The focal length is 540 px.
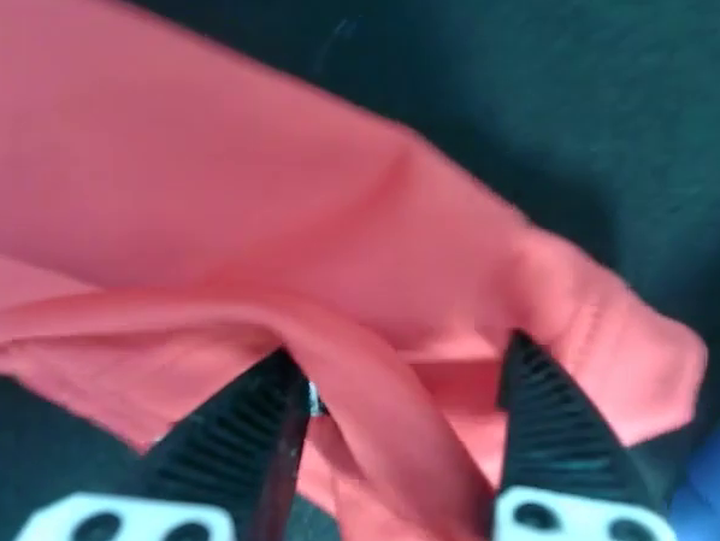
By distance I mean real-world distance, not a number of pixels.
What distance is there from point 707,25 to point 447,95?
0.060m

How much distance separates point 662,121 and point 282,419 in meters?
0.111

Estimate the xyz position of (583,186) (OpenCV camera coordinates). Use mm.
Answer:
(56, -21, 136)

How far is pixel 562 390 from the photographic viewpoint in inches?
4.07

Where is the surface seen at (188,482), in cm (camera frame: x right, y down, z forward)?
(-2.6, 3.2, 8.4)

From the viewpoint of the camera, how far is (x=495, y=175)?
0.443ft

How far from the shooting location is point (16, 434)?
172mm

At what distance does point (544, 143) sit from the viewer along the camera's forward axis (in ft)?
0.434

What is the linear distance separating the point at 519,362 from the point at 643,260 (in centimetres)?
5.5

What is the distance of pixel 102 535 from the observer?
0.073 meters

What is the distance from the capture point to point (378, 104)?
129 millimetres

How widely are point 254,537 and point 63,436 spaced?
0.119 m

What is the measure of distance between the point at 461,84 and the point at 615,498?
92mm

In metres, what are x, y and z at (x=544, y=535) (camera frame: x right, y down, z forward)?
(0.025, 0.036, 0.073)

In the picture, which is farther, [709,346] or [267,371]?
[709,346]

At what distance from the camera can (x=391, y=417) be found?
102 millimetres

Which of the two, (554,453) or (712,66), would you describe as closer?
(554,453)

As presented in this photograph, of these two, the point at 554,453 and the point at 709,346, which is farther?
the point at 709,346

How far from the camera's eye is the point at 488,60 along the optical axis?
125 mm

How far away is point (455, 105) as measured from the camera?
12.9cm

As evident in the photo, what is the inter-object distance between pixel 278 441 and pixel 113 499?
2.7 cm
